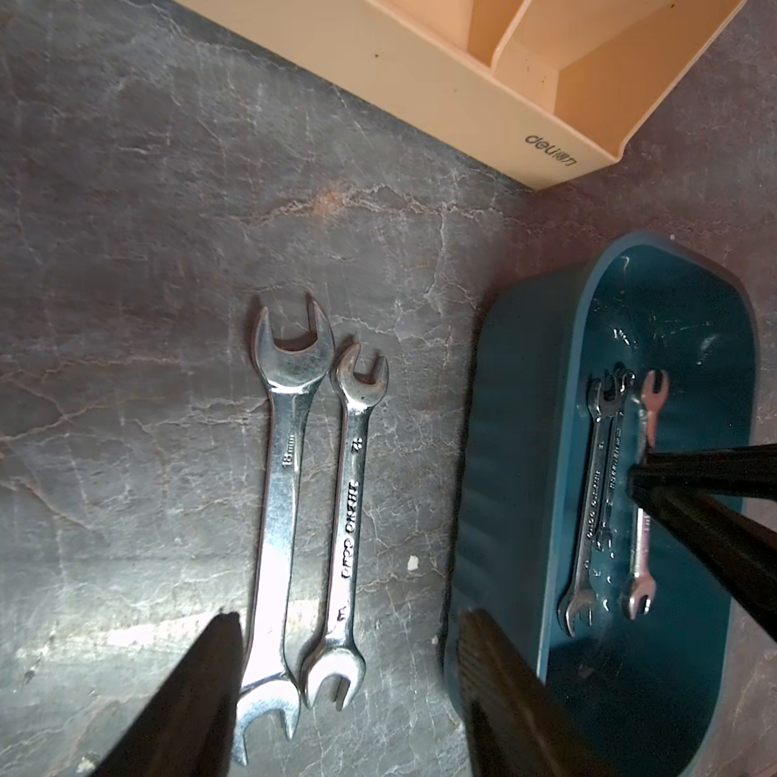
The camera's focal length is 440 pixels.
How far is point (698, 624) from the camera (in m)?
0.249
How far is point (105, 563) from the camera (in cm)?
15.1
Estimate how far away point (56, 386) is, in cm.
14.2
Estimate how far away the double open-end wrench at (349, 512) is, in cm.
18.3
